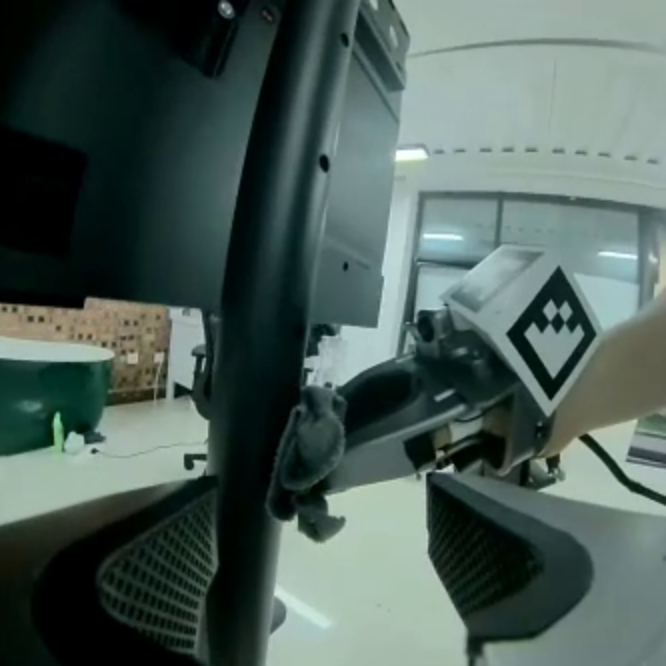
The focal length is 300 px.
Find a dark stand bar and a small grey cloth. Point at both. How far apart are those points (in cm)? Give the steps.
Dark stand bar: pixel (279, 217), depth ≈ 14.0 cm
Small grey cloth: pixel (311, 449), depth ≈ 12.6 cm
Gap in the image plane ≈ 10.8 cm
Depth gap = 14.0 - 12.6 = 1.4 cm
Total distance = √(gap in the image plane² + depth gap²) = √(10.8² + 1.4²) = 10.9 cm
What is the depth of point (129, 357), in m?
2.212
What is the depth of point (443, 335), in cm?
16.9
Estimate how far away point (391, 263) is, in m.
3.483
